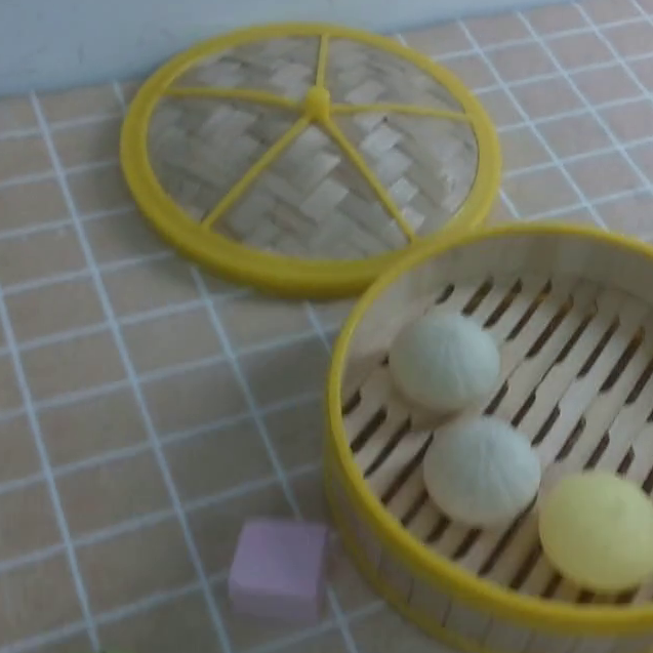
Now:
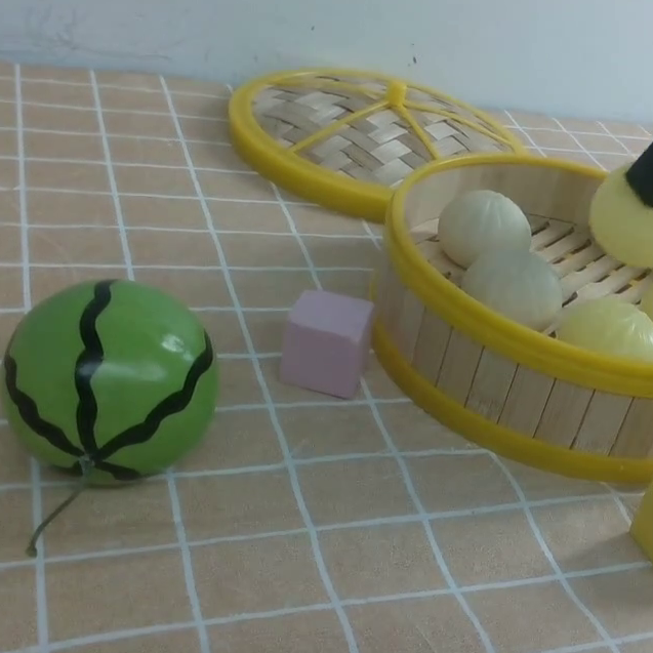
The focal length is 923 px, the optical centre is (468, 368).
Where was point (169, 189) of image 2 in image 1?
[75, 316]
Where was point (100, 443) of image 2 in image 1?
out of view
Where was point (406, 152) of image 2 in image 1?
[343, 195]
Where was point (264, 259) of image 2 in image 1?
[199, 412]
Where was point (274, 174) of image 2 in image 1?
[192, 258]
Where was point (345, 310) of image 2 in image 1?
[297, 546]
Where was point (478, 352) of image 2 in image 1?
[447, 600]
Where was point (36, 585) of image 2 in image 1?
out of view
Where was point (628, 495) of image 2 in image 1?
out of view
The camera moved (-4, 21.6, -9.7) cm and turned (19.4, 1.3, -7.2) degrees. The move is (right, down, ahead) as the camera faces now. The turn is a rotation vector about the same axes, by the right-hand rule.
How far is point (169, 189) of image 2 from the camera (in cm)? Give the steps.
Same point in image 1: (75, 316)
Lens distortion: small
Without the rotation = (75, 316) rotated by (-19.4, -1.3, 7.2) degrees = (27, 582)
Parallax in y = 582 - 189 = 393 px
Pixels from centre = 582 - 368 = 214 px
Depth = (focal length * move down - pixels from centre * move ahead) / parallax = (923 * 21.6 - 214 * (-9.7)) / 393 = (19936.8 - (-2075.8)) / 393 = 22012.6 / 393 = 56.0 cm
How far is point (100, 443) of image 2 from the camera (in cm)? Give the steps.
Same point in image 1: out of view, so can't triangulate
Depth ~ 32.3 cm
